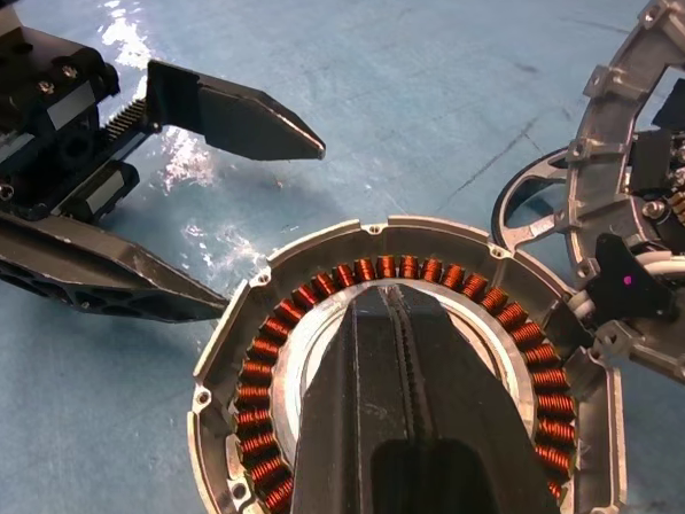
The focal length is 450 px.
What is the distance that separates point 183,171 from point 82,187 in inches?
2.24

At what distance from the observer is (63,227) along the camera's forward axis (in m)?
0.121

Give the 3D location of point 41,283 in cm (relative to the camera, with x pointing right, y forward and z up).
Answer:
(-8.4, 12.4, -0.8)

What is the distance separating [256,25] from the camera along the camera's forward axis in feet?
0.944

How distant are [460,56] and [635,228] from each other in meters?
0.176

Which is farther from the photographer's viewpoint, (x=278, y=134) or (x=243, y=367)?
(x=278, y=134)

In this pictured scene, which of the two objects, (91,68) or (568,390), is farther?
(91,68)

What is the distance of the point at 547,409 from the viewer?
0.341ft

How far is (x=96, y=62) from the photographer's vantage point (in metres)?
0.142

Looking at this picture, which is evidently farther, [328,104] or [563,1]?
[563,1]

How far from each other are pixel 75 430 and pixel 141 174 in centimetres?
11.5

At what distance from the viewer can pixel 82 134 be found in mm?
146

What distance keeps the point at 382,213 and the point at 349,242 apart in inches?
1.97

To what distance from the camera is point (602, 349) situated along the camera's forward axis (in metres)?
0.103

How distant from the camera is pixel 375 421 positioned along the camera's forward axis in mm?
61

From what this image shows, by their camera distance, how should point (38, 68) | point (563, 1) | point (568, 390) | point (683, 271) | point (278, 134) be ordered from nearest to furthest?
1. point (683, 271)
2. point (568, 390)
3. point (38, 68)
4. point (278, 134)
5. point (563, 1)

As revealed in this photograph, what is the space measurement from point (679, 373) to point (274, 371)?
0.084m

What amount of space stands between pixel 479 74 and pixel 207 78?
0.456 ft

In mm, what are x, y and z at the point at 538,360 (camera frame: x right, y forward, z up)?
(48, 110, -25)

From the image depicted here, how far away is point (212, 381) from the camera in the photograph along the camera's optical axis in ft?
0.363

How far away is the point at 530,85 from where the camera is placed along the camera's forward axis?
0.726 feet

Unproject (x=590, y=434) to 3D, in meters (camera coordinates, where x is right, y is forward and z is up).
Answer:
(0.054, 0.100, -0.039)

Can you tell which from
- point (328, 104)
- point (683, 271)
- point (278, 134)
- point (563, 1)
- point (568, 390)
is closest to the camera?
point (683, 271)
